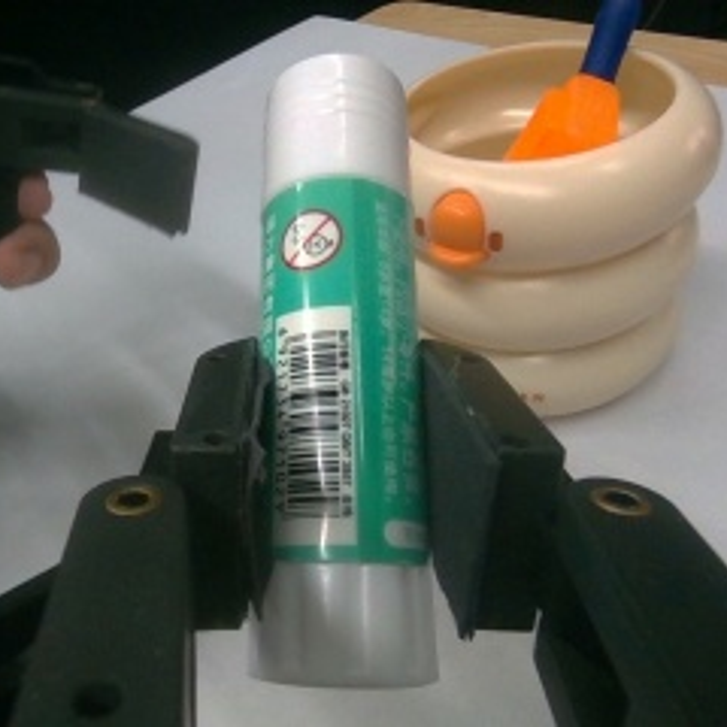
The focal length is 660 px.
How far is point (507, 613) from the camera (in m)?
0.070
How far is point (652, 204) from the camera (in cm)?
17.4
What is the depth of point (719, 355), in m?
0.235
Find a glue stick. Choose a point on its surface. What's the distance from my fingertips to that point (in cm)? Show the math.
Where the fingertips would meet: at (323, 401), depth ~ 11.2 cm
Glue stick: at (340, 631), depth ~ 7.3 cm
Ahead = object depth - fingertip depth = 7.3 - 11.2 = -3.9 cm
Right of the fingertips ~ -0.1 cm
Down from the fingertips ~ 2.3 cm
Total distance = sqrt(ahead**2 + right**2 + down**2) = sqrt((-3.9)**2 + (-0.1)**2 + 2.3**2) = 4.5 cm
